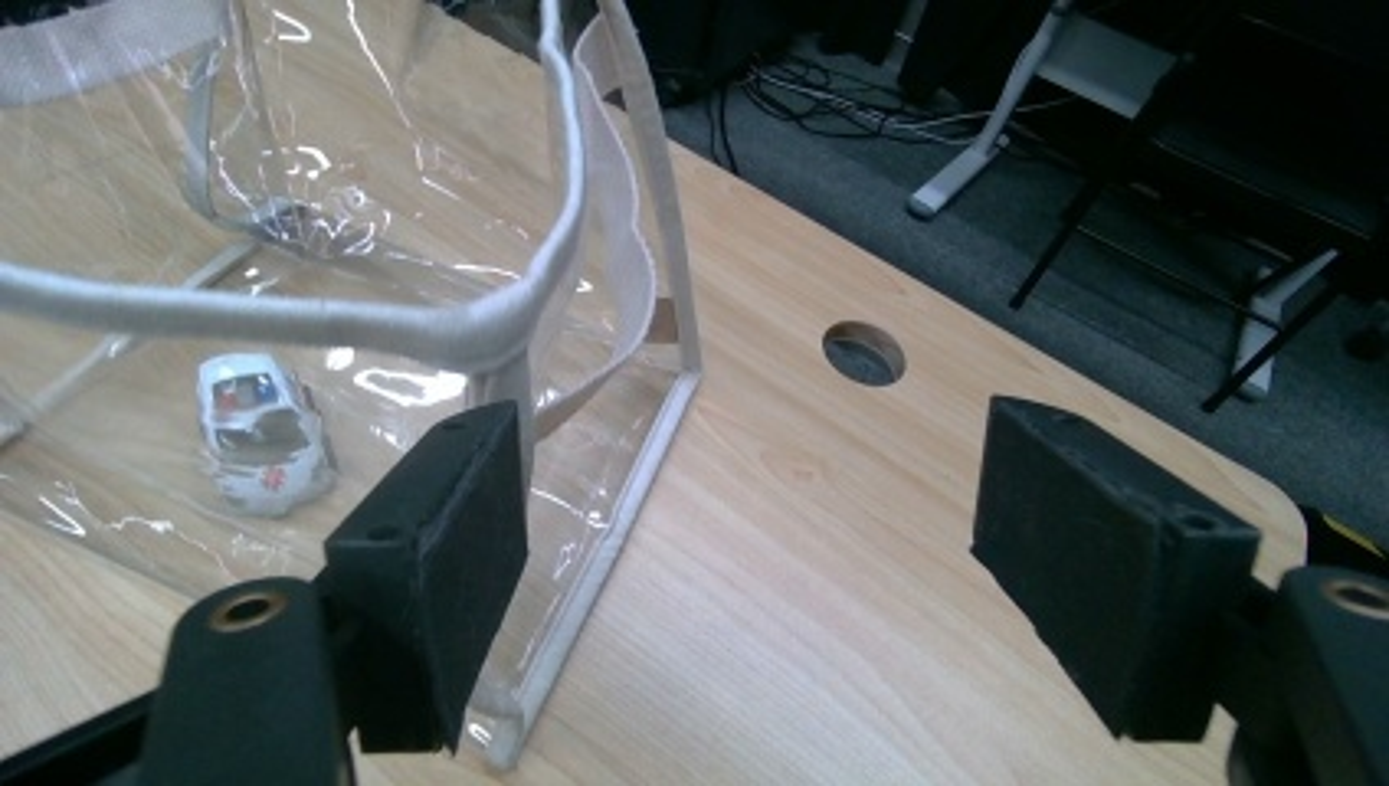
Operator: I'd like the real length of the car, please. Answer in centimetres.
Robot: 6.4 centimetres.
